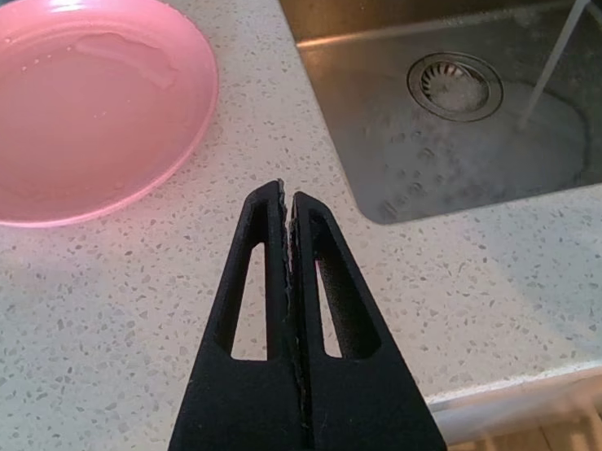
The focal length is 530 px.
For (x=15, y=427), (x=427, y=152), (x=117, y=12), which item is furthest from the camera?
(x=427, y=152)

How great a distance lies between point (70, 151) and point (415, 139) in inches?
16.84

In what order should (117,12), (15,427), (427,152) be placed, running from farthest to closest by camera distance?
1. (427,152)
2. (117,12)
3. (15,427)

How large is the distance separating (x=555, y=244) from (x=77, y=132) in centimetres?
29.7

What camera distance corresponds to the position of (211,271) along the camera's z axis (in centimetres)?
28.8

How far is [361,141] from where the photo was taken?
0.638m

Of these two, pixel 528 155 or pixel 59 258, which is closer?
pixel 59 258

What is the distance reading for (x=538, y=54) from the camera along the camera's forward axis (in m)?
0.735

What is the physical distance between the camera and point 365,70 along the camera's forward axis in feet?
2.306

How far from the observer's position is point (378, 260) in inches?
11.76

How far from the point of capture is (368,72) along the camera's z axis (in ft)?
2.296

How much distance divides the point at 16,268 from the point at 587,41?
753 millimetres

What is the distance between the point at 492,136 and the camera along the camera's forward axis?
65.8 centimetres

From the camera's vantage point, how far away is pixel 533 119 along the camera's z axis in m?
0.677

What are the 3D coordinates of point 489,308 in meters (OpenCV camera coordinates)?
(0.095, 0.043, 0.288)

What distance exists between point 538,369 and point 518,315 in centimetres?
2.8

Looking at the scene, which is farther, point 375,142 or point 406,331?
point 375,142

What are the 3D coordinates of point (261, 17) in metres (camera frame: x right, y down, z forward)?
(-0.032, -0.162, 0.413)

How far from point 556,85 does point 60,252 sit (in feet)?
2.113

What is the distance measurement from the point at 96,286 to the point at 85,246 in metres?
0.028

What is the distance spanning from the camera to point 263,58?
38.9 cm

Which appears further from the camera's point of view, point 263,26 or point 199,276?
point 263,26

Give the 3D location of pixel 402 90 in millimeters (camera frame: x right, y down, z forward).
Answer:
(123, -169, 689)
